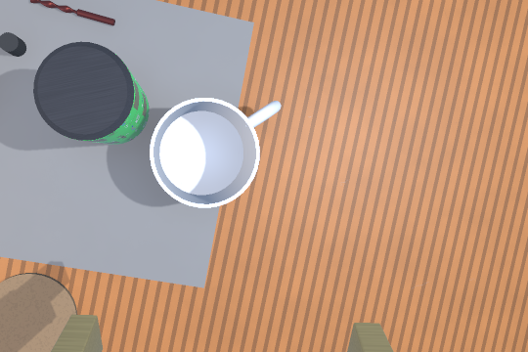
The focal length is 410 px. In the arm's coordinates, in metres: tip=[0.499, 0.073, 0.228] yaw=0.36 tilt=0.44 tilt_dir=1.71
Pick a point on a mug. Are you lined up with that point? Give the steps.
Mug: pixel (206, 151)
Where the gripper would land: (199, 217)
Gap right in the image: about 0.006 m
Gap up in the image: about 0.066 m
Image right, in the arm's axes = (cos(yaw), sin(yaw)) = (cos(0.36), sin(0.36)) = (0.936, 0.352)
Image up, in the arm's axes = (-sin(yaw), cos(yaw)) = (-0.352, 0.936)
Move = gap right * image right + gap up * image up = 0.006 * (0.936, 0.352) + 0.066 * (-0.352, 0.936) = (-0.018, 0.064) m
Goal = tip + move = (0.499, 0.073) + (-0.018, 0.064) = (0.481, 0.137) m
Distance to move = sqrt((-0.018)^2 + 0.064^2) = 0.066 m
Lined up (within 0.02 m)? 0.066 >= 0.02, so no
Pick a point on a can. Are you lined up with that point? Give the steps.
Can: pixel (90, 95)
Where the gripper would land: (199, 217)
Gap right in the image: about -0.079 m
Gap up in the image: about 0.099 m
Image right, in the arm's axes = (cos(yaw), sin(yaw)) = (cos(0.36), sin(0.36)) = (0.936, 0.352)
Image up, in the arm's axes = (-sin(yaw), cos(yaw)) = (-0.352, 0.936)
Move = gap right * image right + gap up * image up = -0.079 * (0.936, 0.352) + 0.099 * (-0.352, 0.936) = (-0.109, 0.065) m
Goal = tip + move = (0.499, 0.073) + (-0.109, 0.065) = (0.390, 0.138) m
Distance to move = sqrt((-0.109)^2 + 0.065^2) = 0.127 m
Lined up (within 0.02 m)? 0.127 >= 0.02, so no
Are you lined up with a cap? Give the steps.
Cap: pixel (12, 44)
Where the gripper would land: (199, 217)
Gap right in the image: about -0.170 m
Gap up in the image: about 0.155 m
Image right, in the arm's axes = (cos(yaw), sin(yaw)) = (cos(0.36), sin(0.36)) = (0.936, 0.352)
Image up, in the arm's axes = (-sin(yaw), cos(yaw)) = (-0.352, 0.936)
Move = gap right * image right + gap up * image up = -0.170 * (0.936, 0.352) + 0.155 * (-0.352, 0.936) = (-0.214, 0.085) m
Goal = tip + move = (0.499, 0.073) + (-0.214, 0.085) = (0.285, 0.158) m
Distance to move = sqrt((-0.214)^2 + 0.085^2) = 0.230 m
Lined up (within 0.02 m)? 0.230 >= 0.02, so no
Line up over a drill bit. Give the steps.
Drill bit: pixel (77, 12)
Where the gripper would land: (199, 217)
Gap right in the image: about -0.117 m
Gap up in the image: about 0.191 m
Image right, in the arm's axes = (cos(yaw), sin(yaw)) = (cos(0.36), sin(0.36)) = (0.936, 0.352)
Image up, in the arm's axes = (-sin(yaw), cos(yaw)) = (-0.352, 0.936)
Move = gap right * image right + gap up * image up = -0.117 * (0.936, 0.352) + 0.191 * (-0.352, 0.936) = (-0.177, 0.138) m
Goal = tip + move = (0.499, 0.073) + (-0.177, 0.138) = (0.322, 0.211) m
Distance to move = sqrt((-0.177)^2 + 0.138^2) = 0.224 m
Lined up before the move (within 0.02 m)? 0.224 >= 0.02, so no
